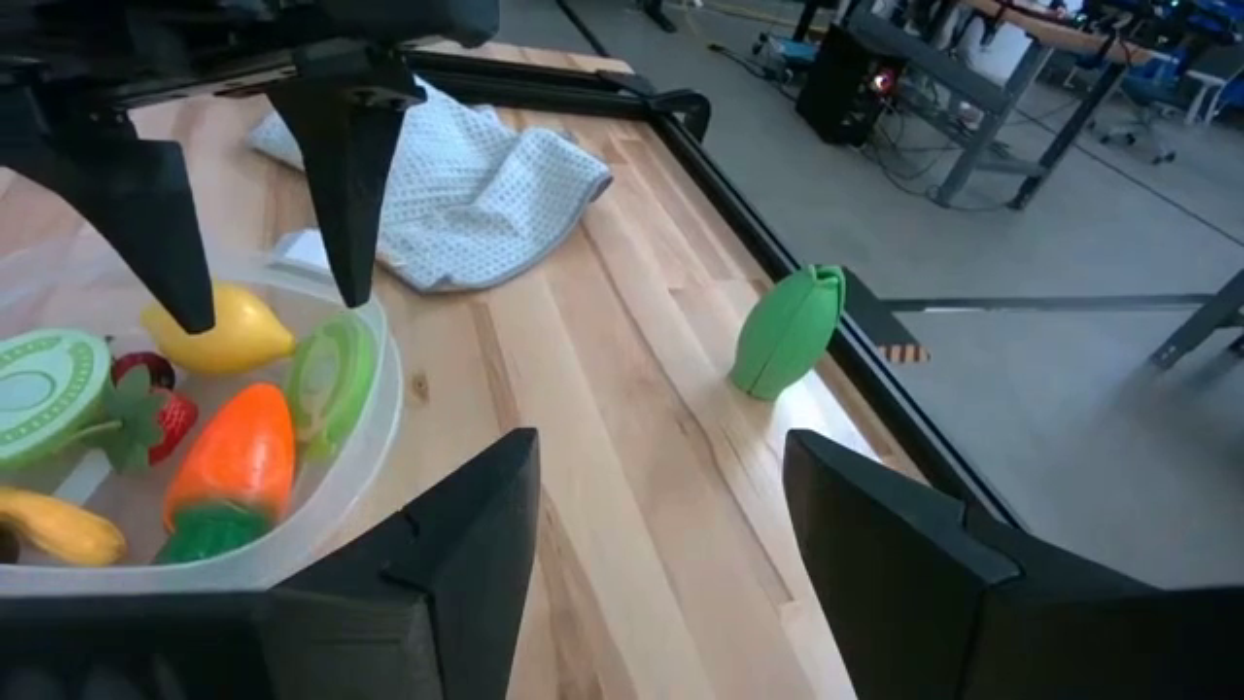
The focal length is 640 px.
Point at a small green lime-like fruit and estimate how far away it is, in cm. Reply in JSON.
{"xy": [797, 312], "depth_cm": 35.9}
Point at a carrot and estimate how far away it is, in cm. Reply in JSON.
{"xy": [240, 459], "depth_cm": 23.0}
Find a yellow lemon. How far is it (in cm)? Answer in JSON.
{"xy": [247, 341], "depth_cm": 28.8}
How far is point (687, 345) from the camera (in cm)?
42.3
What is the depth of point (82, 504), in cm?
24.2
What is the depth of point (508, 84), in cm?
63.8
